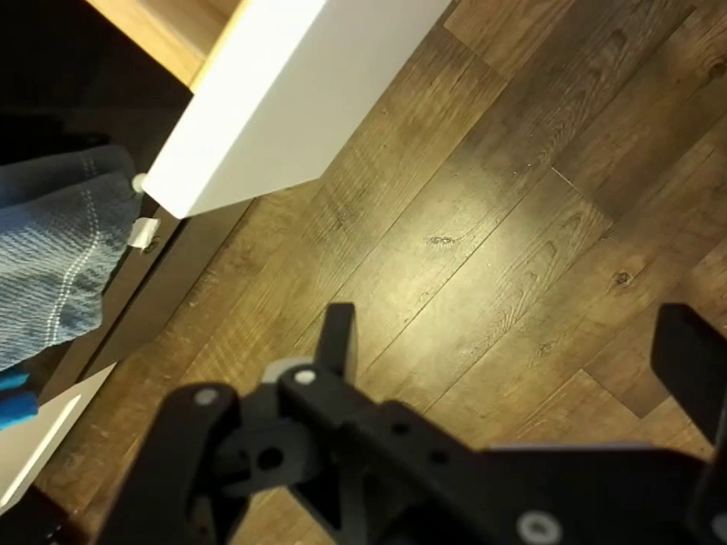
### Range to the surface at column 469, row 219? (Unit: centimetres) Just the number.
102.5

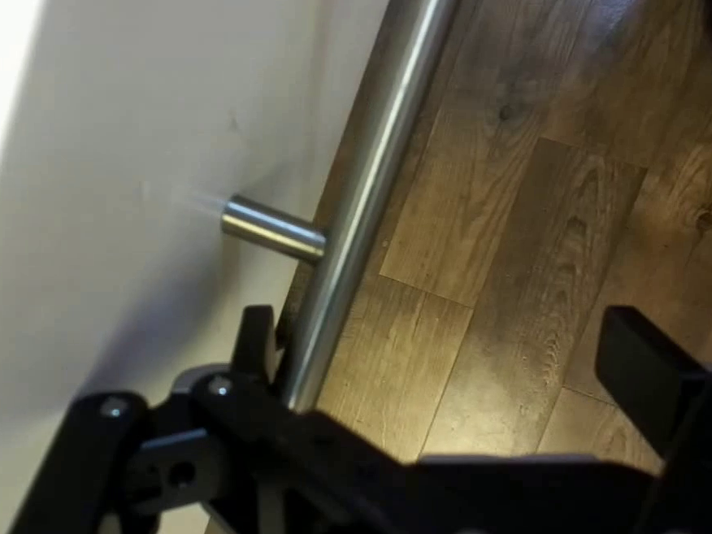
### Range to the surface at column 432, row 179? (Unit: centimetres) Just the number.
89.9

